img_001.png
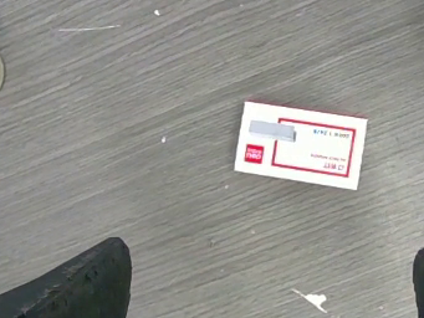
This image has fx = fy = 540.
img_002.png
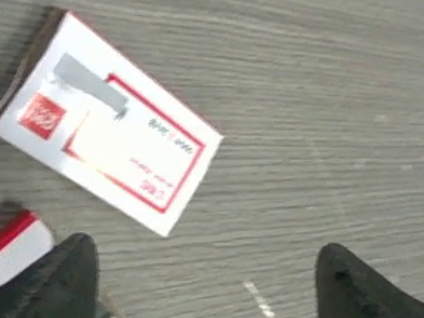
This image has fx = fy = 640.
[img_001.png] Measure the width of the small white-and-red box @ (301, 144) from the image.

0.039 m

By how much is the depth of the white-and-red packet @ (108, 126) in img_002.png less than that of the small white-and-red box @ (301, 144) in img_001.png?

0.106 m

